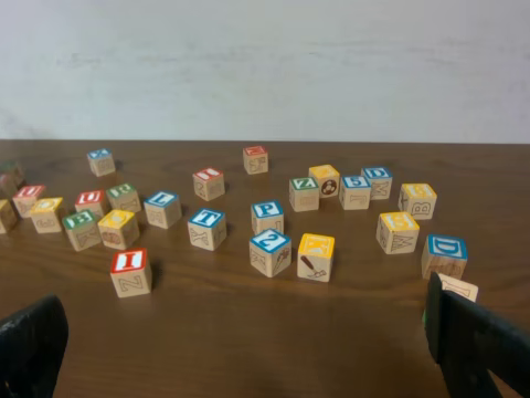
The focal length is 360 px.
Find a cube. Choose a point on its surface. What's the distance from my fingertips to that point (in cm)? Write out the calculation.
Where the fingertips would meet: pixel (243, 329), depth: about 9.5 cm
Cube: pixel (398, 227), depth: about 35.2 cm
Forward = object depth - fingertip depth = 35.2 - 9.5 = 25.7 cm
Right of the fingertips: about 15.2 cm
Down from the fingertips: about -0.6 cm
Total distance = sqrt(forward^2 + right^2 + down^2) = sqrt(25.7^2 + 15.2^2 + (-0.6)^2) = 29.9 cm
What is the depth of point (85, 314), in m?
0.316
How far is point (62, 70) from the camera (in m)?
0.620
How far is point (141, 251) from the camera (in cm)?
33.6
